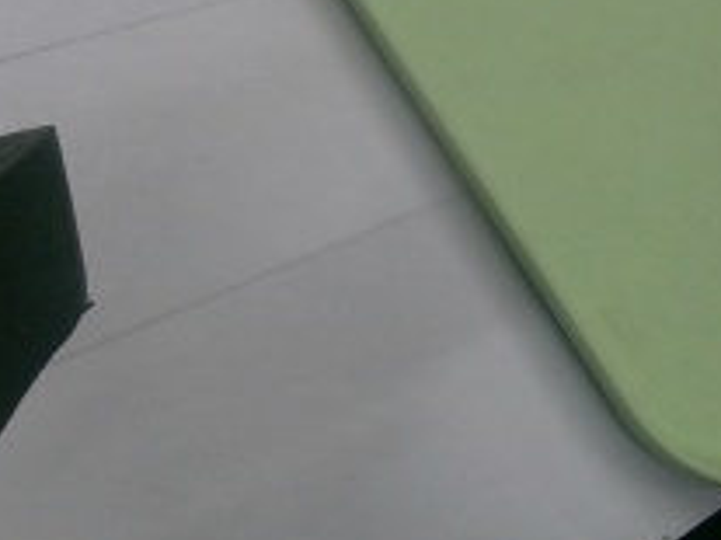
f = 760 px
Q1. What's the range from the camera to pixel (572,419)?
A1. 19.6 cm

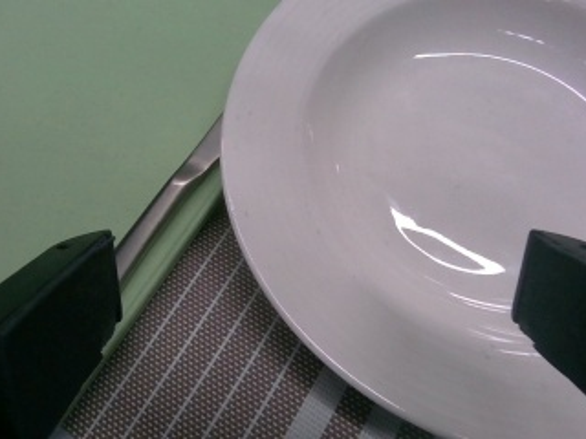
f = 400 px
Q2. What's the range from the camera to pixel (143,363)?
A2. 15.7 cm

